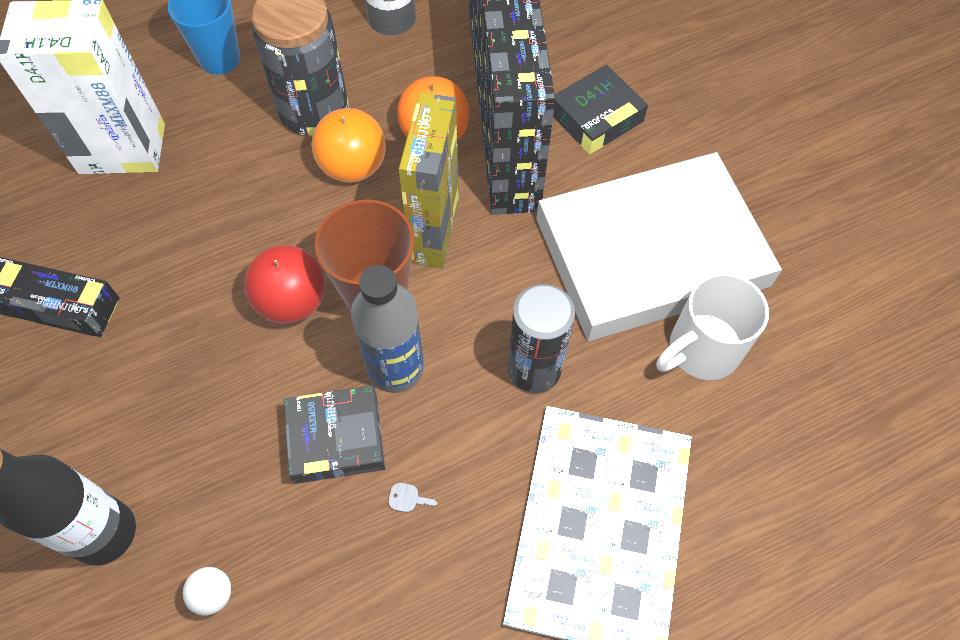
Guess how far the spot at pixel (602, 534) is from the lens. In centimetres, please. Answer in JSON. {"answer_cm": 76.7}
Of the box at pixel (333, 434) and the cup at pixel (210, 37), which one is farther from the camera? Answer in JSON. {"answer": "cup"}
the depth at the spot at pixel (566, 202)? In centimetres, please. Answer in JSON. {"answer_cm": 89.2}
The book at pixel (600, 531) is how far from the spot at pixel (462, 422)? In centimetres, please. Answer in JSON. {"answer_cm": 16.5}
